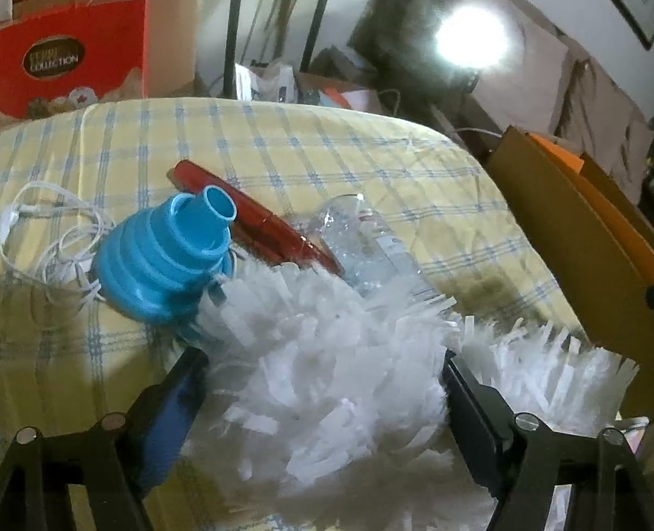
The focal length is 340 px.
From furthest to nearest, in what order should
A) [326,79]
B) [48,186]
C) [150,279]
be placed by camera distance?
1. [326,79]
2. [48,186]
3. [150,279]

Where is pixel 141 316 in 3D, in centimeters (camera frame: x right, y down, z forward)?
(-7.9, 2.2, 12.6)

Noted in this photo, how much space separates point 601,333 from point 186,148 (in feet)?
1.260

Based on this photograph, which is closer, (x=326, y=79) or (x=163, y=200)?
(x=163, y=200)

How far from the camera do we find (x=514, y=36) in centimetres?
69.0

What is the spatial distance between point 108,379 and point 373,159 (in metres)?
0.244

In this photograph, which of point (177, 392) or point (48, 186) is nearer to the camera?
point (177, 392)

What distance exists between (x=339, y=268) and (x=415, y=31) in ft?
2.992

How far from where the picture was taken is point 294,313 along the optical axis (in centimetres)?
9.7

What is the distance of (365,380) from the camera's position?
88 millimetres

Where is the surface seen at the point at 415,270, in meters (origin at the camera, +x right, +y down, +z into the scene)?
(0.043, 0.003, 0.160)

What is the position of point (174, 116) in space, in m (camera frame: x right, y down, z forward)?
(-0.122, -0.120, 0.232)

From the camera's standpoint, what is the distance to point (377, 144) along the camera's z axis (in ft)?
0.938

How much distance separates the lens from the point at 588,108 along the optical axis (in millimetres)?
915

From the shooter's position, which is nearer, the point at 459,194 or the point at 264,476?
the point at 264,476

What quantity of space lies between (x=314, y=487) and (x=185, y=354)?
2.27 inches

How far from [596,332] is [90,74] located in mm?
742

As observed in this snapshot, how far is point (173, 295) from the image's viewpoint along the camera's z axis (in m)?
0.128

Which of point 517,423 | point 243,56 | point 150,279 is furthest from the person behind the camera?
point 243,56

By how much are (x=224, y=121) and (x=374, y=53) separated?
786mm

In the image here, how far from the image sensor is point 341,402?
0.083 meters

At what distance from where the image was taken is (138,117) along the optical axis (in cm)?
21.8

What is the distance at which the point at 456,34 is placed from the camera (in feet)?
1.751
